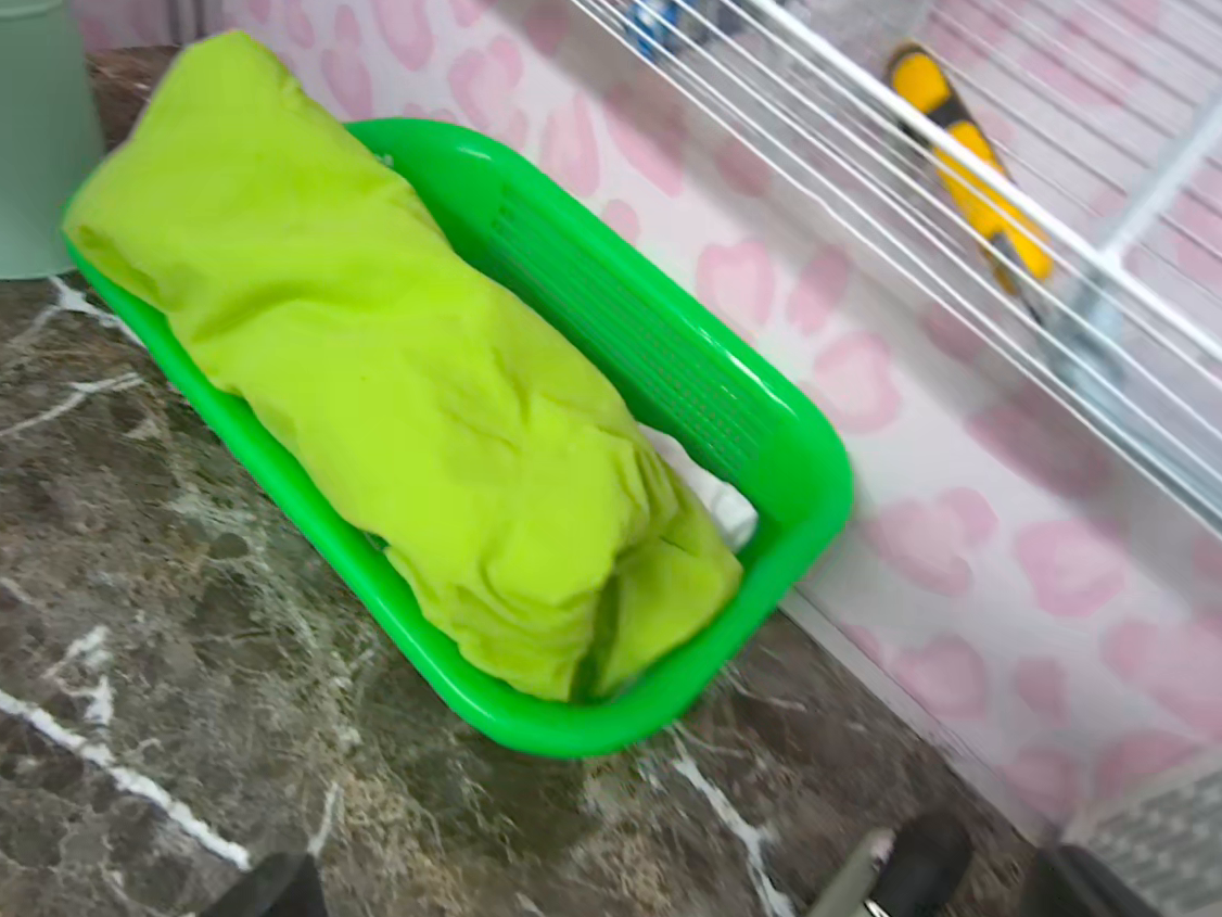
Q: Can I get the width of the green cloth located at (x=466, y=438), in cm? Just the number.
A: 9.9
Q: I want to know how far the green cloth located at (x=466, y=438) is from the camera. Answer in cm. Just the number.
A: 26.6
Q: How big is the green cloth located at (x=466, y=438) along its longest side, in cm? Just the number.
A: 30.0
